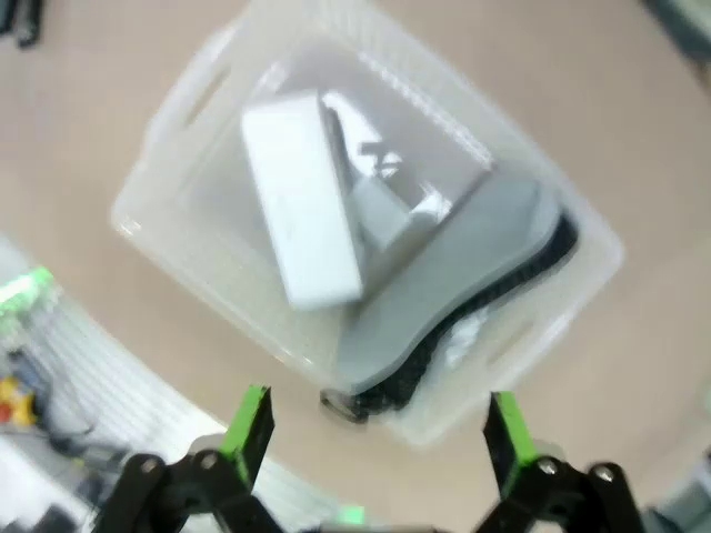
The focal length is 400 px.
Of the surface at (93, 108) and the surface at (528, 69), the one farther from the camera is the surface at (93, 108).
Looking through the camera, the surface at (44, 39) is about 11 inches away.
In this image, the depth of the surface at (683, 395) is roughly 12 inches.
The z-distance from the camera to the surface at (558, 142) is 10 inches.
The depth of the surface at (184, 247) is 14 inches.
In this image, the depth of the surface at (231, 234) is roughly 13 inches.
